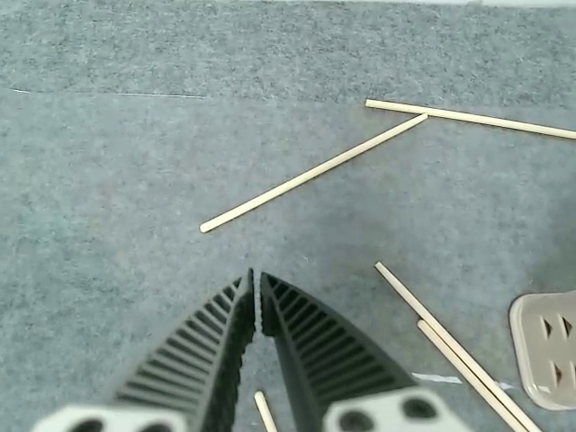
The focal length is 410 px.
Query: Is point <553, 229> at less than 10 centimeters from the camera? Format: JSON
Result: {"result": false}
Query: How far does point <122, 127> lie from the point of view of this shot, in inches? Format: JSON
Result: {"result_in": 12.0}
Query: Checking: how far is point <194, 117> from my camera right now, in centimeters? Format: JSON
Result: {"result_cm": 31.1}
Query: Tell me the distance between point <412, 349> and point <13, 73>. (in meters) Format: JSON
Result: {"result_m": 0.357}
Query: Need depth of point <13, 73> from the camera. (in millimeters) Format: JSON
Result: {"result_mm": 312}
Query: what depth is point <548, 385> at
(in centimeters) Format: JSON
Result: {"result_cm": 24.7}
